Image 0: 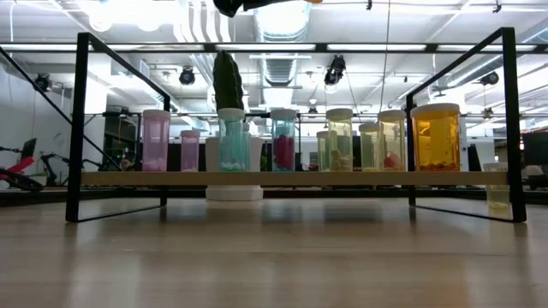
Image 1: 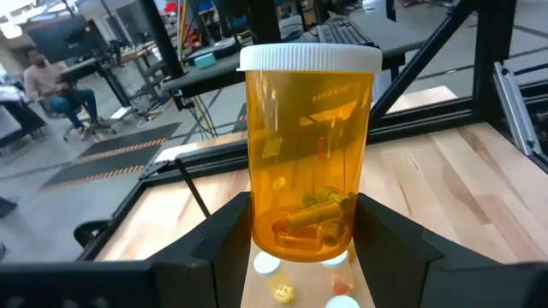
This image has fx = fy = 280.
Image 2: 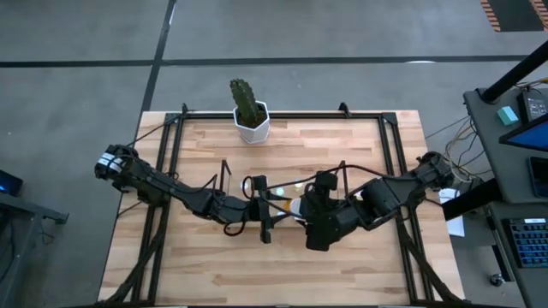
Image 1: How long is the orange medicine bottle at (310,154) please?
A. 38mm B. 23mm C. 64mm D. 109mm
C.

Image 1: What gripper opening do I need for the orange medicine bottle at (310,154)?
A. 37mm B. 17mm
A.

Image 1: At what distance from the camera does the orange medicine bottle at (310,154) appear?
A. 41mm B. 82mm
B.

